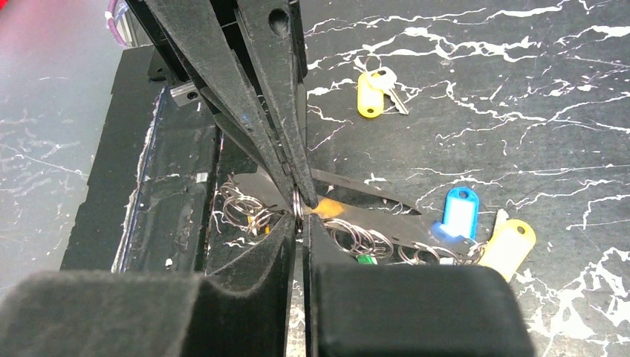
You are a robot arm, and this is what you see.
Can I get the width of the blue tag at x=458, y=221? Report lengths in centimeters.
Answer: 2.1 cm
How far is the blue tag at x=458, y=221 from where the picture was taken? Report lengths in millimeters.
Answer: 215 mm
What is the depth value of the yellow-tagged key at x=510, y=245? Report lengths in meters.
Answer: 0.215 m
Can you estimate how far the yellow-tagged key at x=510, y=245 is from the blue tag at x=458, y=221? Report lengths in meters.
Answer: 0.040 m
